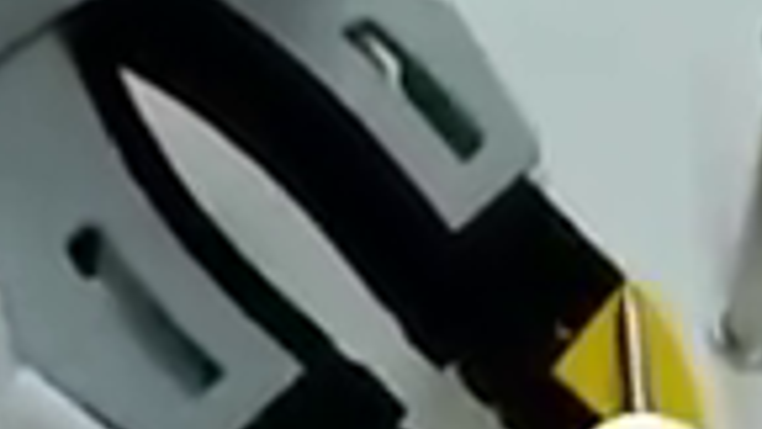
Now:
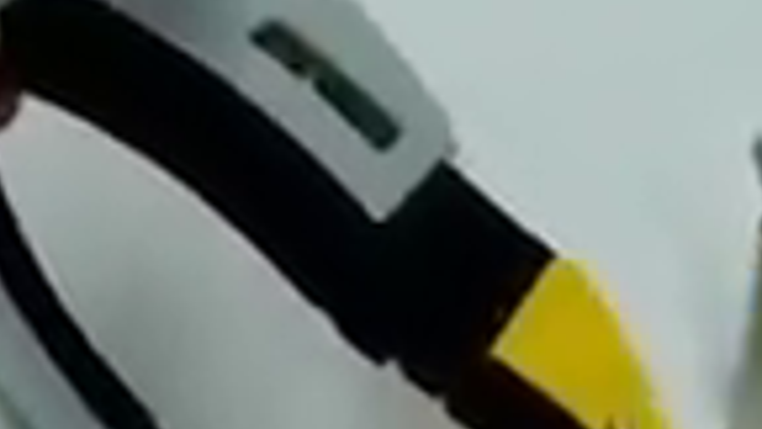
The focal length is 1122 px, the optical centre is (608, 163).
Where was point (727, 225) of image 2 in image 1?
[740, 119]
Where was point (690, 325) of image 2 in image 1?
[697, 202]
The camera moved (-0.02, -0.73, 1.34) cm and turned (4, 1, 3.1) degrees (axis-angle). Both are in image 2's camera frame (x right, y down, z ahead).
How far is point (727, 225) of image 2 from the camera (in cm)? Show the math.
Same point in image 1: (740, 119)
Lens distortion: small
Without the rotation = (740, 119) rotated by (-4, -1, -3.1) degrees = (720, 191)
Disparity in y = 191 - 225 = -34 px
Pixels from centre = 191 - 163 = 28 px
Depth = (focal length * move down - pixels from centre * move ahead) / disparity = (1122 * (-0.73) - 28 * 1.34) / (-34) = (-819.06 - 37.52) / (-34) = -856.58 / (-34) = 25.2 cm
